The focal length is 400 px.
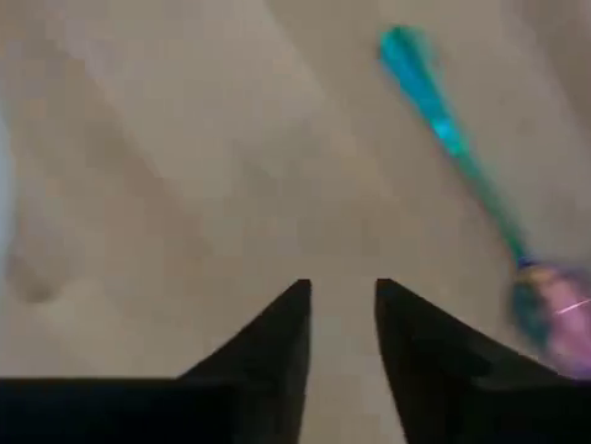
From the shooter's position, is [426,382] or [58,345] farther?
[58,345]

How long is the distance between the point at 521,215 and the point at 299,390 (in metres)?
0.172

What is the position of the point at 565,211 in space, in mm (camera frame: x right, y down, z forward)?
(140, -5, 202)

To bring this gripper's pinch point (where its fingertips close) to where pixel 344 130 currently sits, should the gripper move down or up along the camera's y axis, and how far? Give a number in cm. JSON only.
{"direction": "up", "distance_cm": 6.4}

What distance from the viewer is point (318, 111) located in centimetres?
19.1

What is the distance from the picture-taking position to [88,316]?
19.7 cm

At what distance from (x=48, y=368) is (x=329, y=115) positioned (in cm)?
18.6

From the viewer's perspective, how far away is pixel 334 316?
0.202 metres

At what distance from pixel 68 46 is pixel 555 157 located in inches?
9.50

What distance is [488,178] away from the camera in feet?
0.650

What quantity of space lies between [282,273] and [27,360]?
0.133 metres

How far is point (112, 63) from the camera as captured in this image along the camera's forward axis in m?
0.185

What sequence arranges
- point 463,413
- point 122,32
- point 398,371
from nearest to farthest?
point 463,413 < point 398,371 < point 122,32

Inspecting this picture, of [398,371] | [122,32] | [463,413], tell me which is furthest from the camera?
[122,32]

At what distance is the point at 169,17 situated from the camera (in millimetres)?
184

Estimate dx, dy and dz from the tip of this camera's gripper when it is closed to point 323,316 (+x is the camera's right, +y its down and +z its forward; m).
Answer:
(0.001, 0.028, 0.093)

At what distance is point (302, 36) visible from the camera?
0.187 meters

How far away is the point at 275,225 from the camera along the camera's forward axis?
0.196 meters

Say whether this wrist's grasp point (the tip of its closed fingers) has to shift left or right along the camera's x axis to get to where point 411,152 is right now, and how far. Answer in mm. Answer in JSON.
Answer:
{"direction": "right", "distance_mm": 45}

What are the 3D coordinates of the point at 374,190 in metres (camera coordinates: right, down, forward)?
(0.039, -0.015, 0.196)

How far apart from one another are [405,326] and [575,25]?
20.0cm

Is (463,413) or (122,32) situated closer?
(463,413)

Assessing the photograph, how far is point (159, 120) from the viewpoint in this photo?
0.619ft

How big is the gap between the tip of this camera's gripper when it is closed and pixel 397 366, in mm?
27

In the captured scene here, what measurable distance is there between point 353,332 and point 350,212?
0.061 m

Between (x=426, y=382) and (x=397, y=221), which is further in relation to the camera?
(x=397, y=221)

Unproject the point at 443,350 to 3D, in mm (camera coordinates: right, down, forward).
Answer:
(25, 21, 66)
